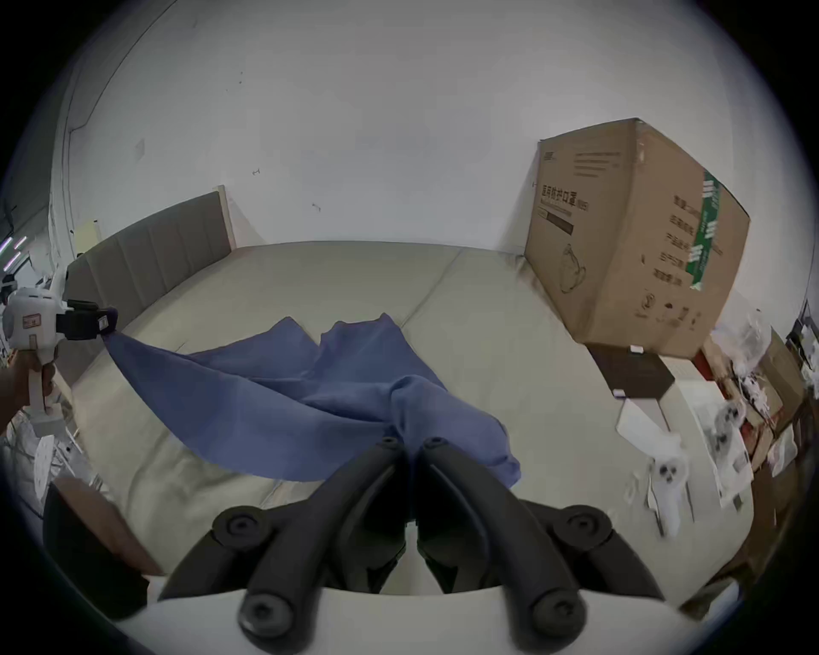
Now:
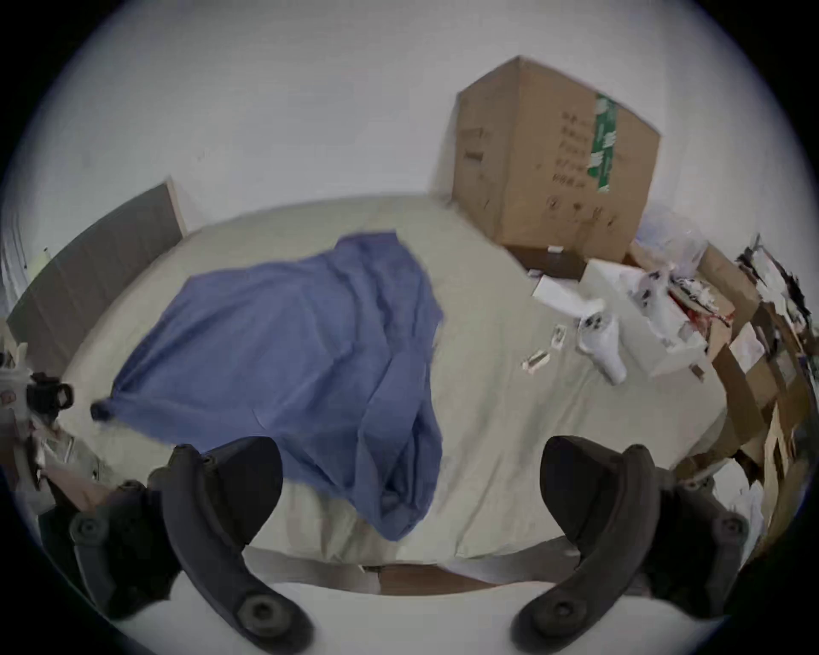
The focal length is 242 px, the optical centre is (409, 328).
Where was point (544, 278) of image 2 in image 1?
[628, 401]
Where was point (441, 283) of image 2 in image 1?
[523, 410]
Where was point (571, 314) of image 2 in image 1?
[647, 452]
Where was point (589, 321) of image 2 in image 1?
[664, 469]
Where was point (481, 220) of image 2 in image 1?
[562, 304]
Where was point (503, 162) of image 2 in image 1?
[605, 247]
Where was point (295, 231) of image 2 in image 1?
[349, 284]
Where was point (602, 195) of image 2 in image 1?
[693, 293]
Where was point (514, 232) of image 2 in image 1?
[602, 330]
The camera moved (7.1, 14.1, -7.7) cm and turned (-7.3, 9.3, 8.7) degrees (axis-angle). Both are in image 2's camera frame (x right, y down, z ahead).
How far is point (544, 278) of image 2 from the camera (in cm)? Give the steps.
Match in image 1: (628, 401)
Lens distortion: too large to triangulate
Depth by eye: about 46.7 cm
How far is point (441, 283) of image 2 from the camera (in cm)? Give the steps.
Match in image 1: (523, 410)
Lens distortion: too large to triangulate
Depth by eye: about 44.6 cm
